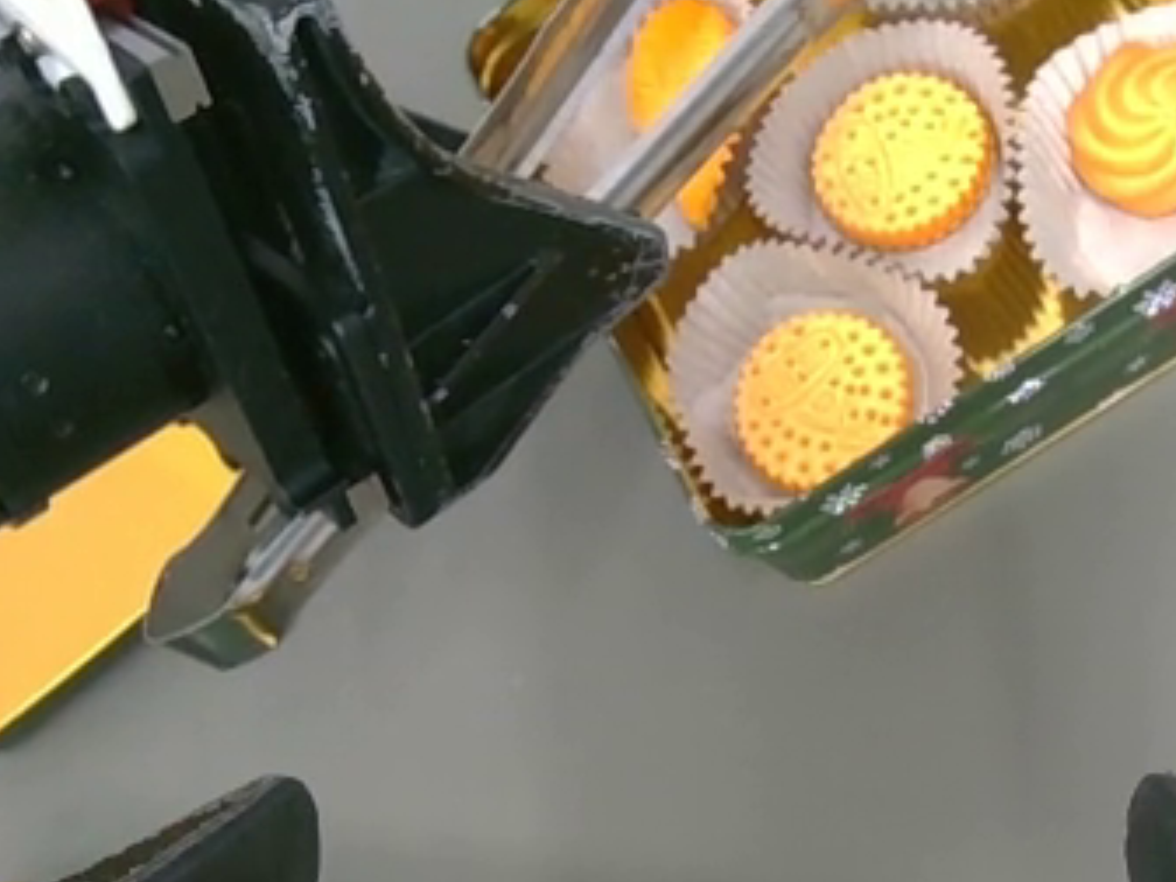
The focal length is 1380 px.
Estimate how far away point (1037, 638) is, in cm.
33.9
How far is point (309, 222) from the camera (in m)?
0.216
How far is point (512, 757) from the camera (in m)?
0.385
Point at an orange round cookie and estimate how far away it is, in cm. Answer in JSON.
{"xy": [904, 152], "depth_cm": 35.6}
